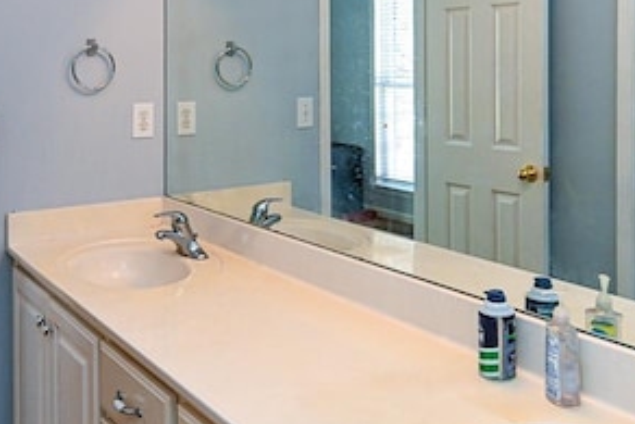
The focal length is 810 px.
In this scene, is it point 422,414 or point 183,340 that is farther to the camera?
point 183,340

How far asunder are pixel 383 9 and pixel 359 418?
109cm

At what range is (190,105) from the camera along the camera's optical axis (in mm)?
2595

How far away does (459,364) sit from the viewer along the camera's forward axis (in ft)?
4.72

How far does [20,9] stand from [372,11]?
1052mm

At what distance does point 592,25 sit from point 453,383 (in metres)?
0.68

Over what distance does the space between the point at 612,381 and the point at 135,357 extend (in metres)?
0.82

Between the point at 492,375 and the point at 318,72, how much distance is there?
3.68ft

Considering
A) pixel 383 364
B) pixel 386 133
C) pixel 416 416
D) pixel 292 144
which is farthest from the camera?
pixel 292 144

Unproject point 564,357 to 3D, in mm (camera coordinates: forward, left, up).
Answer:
(1266, -381, -226)

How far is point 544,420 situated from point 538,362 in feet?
0.61

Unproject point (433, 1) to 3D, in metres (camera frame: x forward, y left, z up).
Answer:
(1.78, -0.25, 0.46)

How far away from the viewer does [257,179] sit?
2413mm

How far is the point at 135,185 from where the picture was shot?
2604mm

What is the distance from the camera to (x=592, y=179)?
147 cm

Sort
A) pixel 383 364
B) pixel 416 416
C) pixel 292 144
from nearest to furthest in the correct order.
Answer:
pixel 416 416 → pixel 383 364 → pixel 292 144

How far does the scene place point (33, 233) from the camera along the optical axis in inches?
94.3

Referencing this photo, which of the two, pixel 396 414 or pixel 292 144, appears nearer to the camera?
pixel 396 414

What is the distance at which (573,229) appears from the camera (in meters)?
1.49

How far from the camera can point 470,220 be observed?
1687mm

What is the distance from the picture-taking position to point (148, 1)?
256 cm

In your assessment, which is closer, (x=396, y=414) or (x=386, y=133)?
(x=396, y=414)

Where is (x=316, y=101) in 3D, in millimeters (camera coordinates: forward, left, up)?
(2238, 5, 303)
